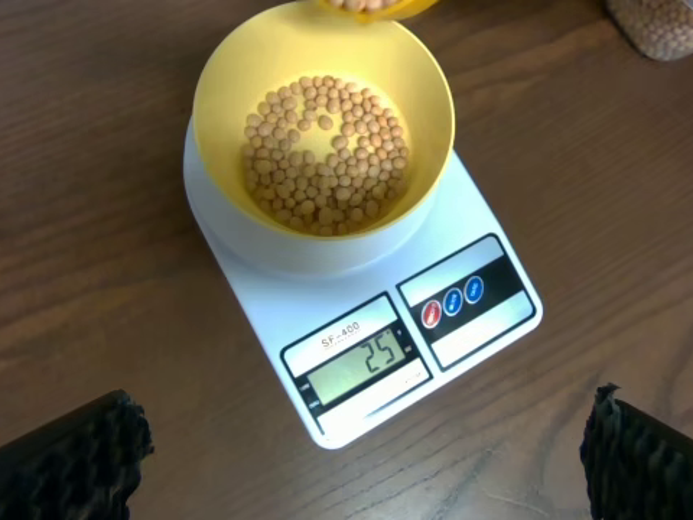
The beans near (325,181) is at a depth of 24.3 cm.
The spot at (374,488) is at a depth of 25.9 cm.
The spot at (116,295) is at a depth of 27.5 cm.
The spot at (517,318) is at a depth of 26.7 cm.
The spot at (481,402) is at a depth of 27.1 cm.
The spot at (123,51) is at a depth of 30.7 cm.
